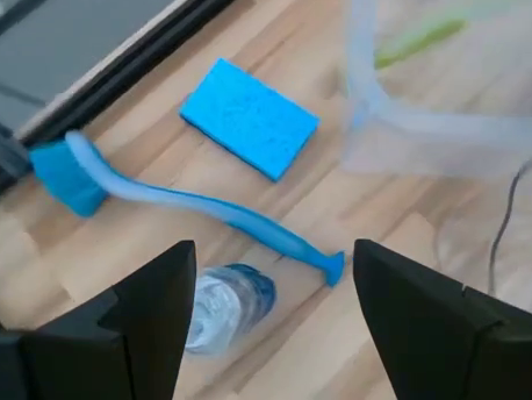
Operator: In this wrist photo, which way must the blue brush at (79, 177) be shifted sideways to sit at the horizontal centre?
Robot: Right
Operator: For the blue brush at (79, 177), the stationary target, which direction must the blue sponge at (249, 119) be moved horizontally in the image?
Robot: Left
Operator: Would the gripper's fingertips pass the blue sponge at (249, 119) on a forward move of 10 centimeters?
Robot: No
Operator: Would moving the gripper ahead by 30 centimeters carry its fingertips past the blue brush at (79, 177)?
Robot: Yes
